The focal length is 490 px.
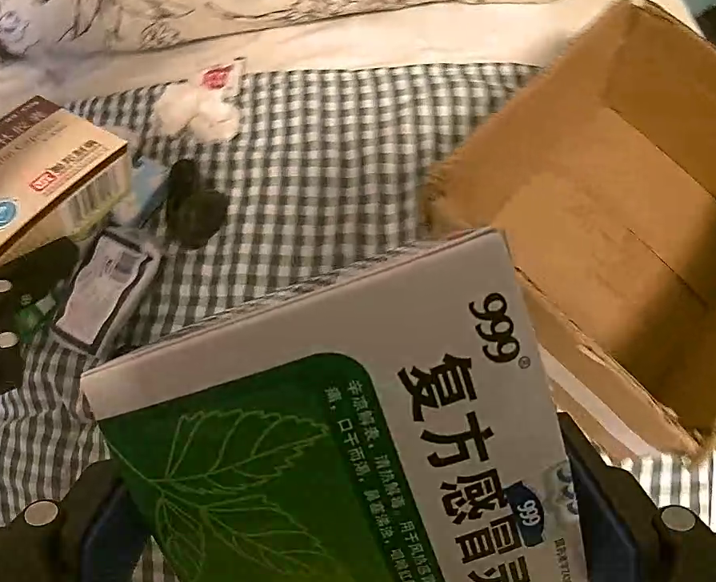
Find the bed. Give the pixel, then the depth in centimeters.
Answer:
(330,142), 42.0 centimeters

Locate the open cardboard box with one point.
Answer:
(666, 222)

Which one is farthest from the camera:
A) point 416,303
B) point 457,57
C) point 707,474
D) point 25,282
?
point 457,57

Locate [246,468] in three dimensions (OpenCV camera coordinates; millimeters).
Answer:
(-19, 30, 77)

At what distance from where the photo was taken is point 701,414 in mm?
220

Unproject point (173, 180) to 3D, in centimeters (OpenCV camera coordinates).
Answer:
(-16.0, -9.4, 39.6)

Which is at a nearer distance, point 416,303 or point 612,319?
point 416,303

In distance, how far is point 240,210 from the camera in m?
0.406

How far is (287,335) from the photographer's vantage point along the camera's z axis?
0.245 feet

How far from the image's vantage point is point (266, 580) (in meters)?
0.080

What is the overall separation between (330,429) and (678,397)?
0.295 m

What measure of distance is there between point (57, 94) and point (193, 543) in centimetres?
60.7

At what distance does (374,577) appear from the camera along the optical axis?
3.12 inches

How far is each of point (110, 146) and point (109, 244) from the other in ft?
0.778

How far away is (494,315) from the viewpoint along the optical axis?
75 millimetres

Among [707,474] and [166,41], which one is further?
[166,41]

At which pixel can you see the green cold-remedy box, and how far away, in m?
[354, 495], 0.078 m

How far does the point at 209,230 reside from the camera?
400mm

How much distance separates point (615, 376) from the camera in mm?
209

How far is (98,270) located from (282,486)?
0.389m
